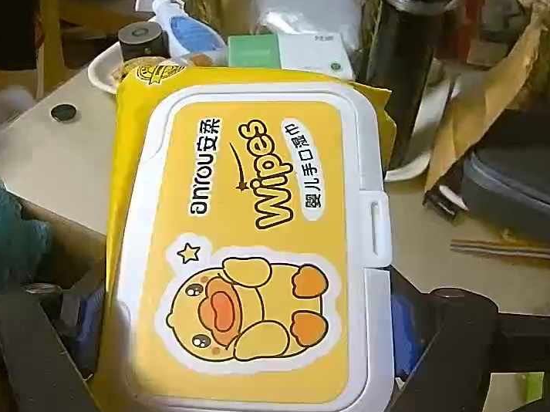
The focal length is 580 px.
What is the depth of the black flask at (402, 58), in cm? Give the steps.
Actual span ≈ 6.3 cm
Endpoints: (368, 51), (430, 65)
Span in the image = √((430 - 368)² + (65 - 51)²) = 64 px
Distance from the camera = focal length × actual span / span in the image = 580 × 6.3 / 64 = 57.1 cm
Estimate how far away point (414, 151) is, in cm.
64.1
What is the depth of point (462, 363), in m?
0.072
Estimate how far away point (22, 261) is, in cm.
27.0
